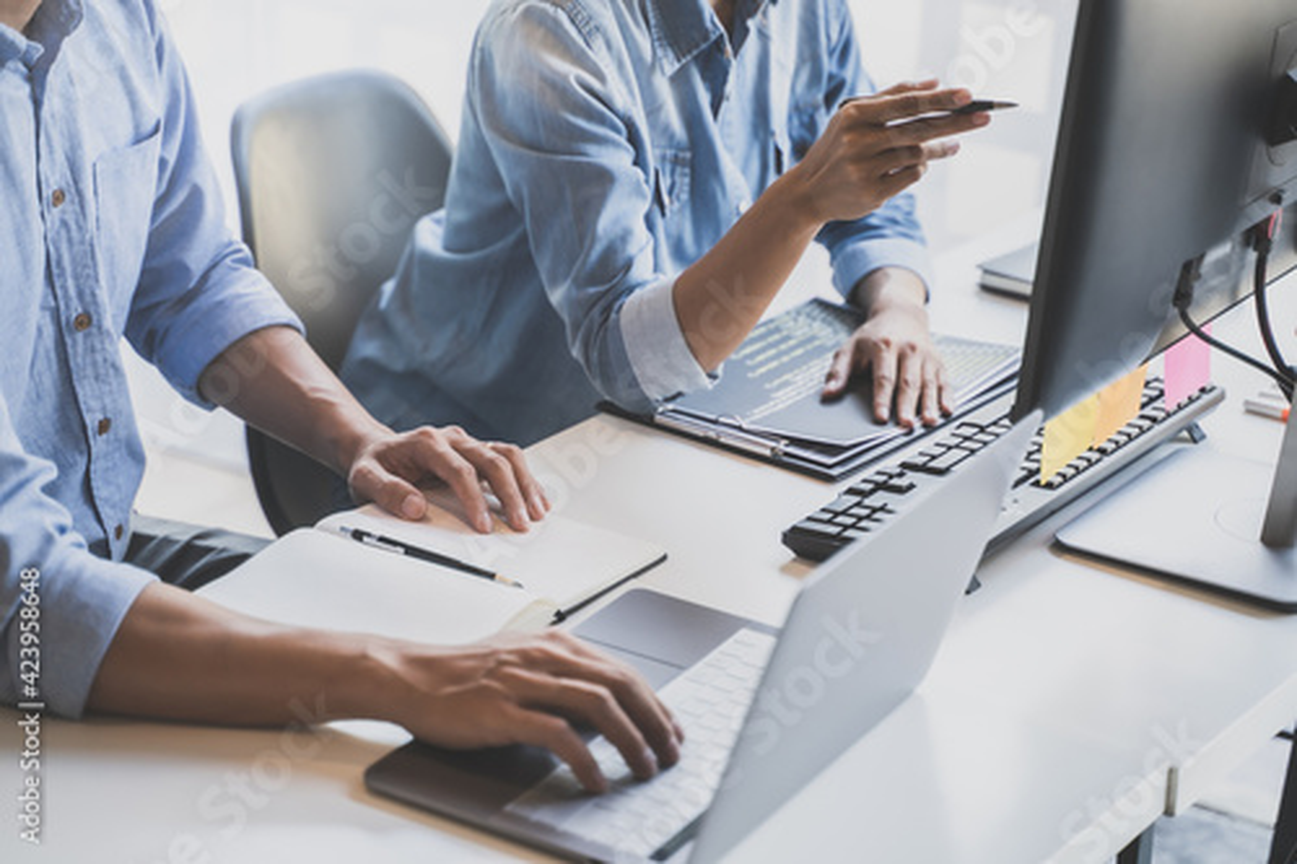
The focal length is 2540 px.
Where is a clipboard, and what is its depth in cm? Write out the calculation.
Pixel: (792, 398)
Edges: (600, 408), (1015, 372)
Size in pixels = √((1015 − 600)² + (408 − 372)²) = 417 px
True size ≈ 28.8 cm
Distance = focal length × true size / size in pixels = 2540 × 28.8 / 417 = 175.4 cm
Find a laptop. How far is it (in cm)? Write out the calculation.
Pixel: (735, 694)
Edges: (496, 834), (1036, 429)
Size in pixels = √((1036 − 496)² + (834 − 429)²) = 675 px
True size ≈ 33.9 cm
Distance = focal length × true size / size in pixels = 2540 × 33.9 / 675 = 127.6 cm
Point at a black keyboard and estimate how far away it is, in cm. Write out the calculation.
Pixel: (1028, 483)
Edges: (784, 535), (1220, 400)
Size in pixels = √((1220 − 784)² + (535 − 400)²) = 456 px
True size ≈ 28.5 cm
Distance = focal length × true size / size in pixels = 2540 × 28.5 / 456 = 158.8 cm
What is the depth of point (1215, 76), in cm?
142.5
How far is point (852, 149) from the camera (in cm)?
162.8
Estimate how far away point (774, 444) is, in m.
1.681
